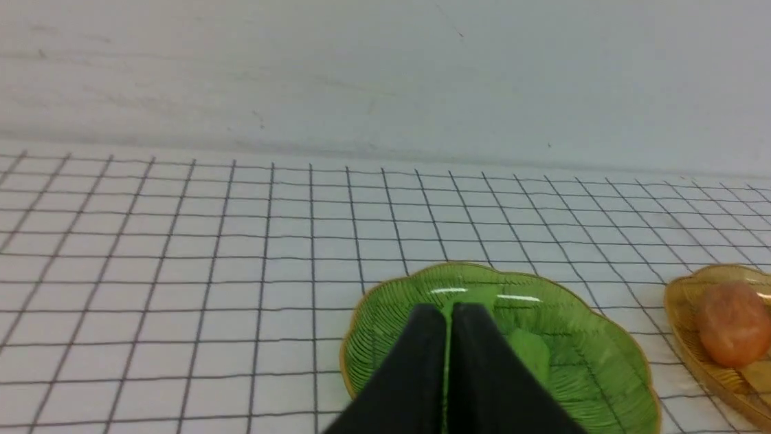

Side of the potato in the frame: right.
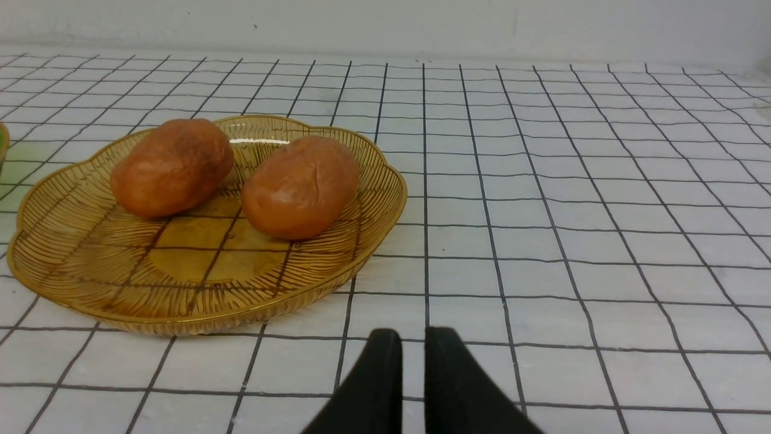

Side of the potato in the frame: left.
